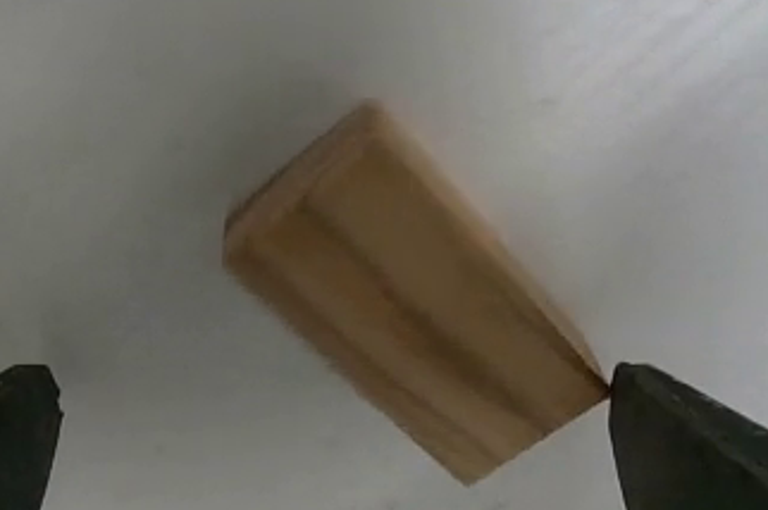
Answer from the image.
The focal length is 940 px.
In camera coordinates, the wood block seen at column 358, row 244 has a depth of 13 cm.
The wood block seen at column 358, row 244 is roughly 3 cm across.
